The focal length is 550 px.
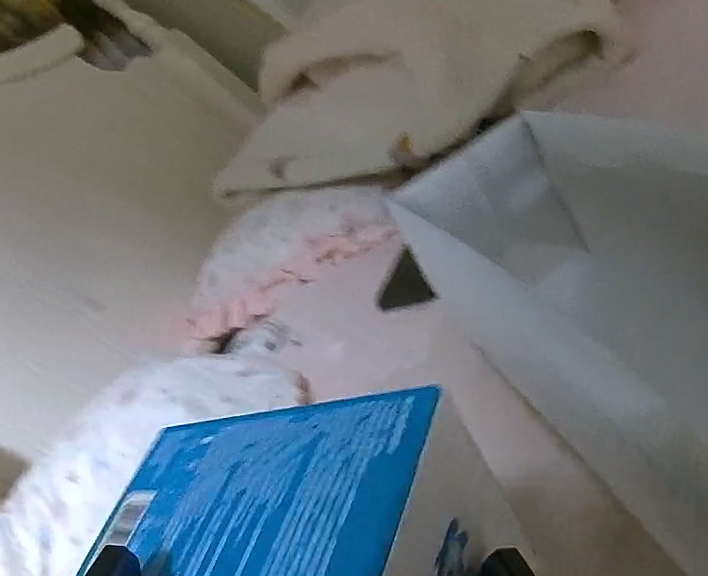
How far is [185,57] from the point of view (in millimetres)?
1108

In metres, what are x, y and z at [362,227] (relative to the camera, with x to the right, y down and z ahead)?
(0.011, -0.074, 0.670)

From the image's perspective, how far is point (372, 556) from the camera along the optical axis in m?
0.085

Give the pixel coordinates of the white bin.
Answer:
(609, 374)

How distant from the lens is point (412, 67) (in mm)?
629

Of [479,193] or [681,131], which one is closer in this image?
[681,131]

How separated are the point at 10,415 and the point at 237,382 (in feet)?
1.183

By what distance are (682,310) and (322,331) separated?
400 millimetres

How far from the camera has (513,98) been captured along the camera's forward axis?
585mm

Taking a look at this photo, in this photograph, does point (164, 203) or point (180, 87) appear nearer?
point (164, 203)

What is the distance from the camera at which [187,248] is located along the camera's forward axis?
92.5 cm

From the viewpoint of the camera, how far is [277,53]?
0.835 meters

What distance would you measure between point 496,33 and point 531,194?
368mm

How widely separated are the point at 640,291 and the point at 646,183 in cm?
8.2

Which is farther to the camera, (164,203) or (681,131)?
(164,203)

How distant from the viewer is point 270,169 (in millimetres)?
778

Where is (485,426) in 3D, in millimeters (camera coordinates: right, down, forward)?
(77, 77, 304)

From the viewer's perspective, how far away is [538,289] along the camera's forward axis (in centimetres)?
32.3
